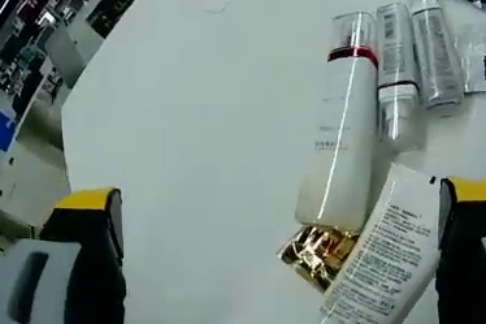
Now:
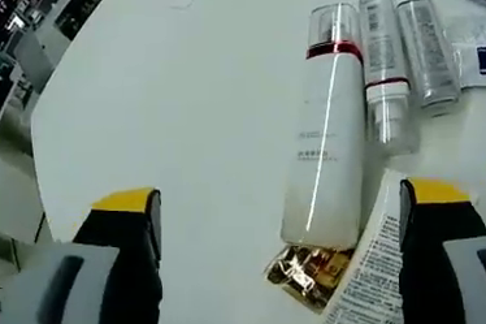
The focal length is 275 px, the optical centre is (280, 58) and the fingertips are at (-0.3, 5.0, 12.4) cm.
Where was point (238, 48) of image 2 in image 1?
[266, 50]
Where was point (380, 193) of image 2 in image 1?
[386, 184]
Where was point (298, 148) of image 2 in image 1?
[316, 140]
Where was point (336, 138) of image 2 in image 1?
[351, 132]
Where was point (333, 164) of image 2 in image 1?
[347, 155]
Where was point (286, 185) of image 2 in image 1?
[303, 172]
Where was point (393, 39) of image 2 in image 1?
[405, 46]
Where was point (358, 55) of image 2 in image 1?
[373, 59]
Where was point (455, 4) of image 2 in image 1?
[467, 14]
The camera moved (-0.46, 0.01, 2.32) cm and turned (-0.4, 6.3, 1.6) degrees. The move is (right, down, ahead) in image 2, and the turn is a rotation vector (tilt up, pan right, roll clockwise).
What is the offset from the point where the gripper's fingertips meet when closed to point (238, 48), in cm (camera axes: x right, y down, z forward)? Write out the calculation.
In image 1: (266, 50)
Lens distortion: small
Corrected for the turn = (266, 50) rotated by (0.4, -6.3, -1.6) degrees = (235, 49)
Disparity in x = 235 - 238 = -3 px, too small to triangulate
Depth: about 28.4 cm
Right of the camera = (x - centre x) * depth / focal length = (238 - 280) * 28.4 / 275 = -4.3 cm
Down from the camera = (y - centre y) * depth / focal length = (48 - 58) * 28.4 / 275 = -1.0 cm
Offset = (right, down, depth) - fingertips = (-4.3, -1.0, 28.4) - (-0.3, 5.0, 12.4) = (-4.0, -6.0, 16.0) cm
Would closing now pinch that exact spot? no
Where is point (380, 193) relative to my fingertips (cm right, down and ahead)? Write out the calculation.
In image 1: (386, 184)
Lens distortion: too large to triangulate
Depth: about 13.7 cm
Right of the camera: about 5.7 cm
Down from the camera: about 7.7 cm
Offset = (right, down, depth) - fingertips = (5.7, 7.7, 13.7) - (-0.3, 5.0, 12.4) = (6.0, 2.7, 1.3) cm
Would closing now pinch that exact spot? no
